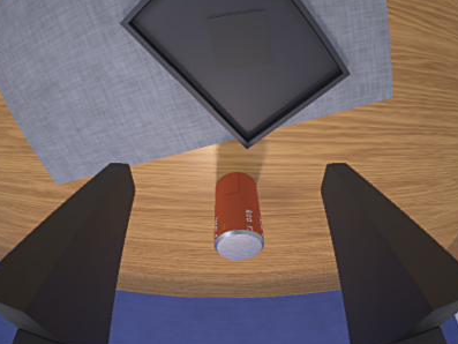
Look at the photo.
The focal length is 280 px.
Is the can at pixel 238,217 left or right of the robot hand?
Right.
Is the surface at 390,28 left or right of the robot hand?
Right.
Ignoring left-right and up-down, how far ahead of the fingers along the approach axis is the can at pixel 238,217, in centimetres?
17 cm.
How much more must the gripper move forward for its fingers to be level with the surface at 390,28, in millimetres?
267 mm.
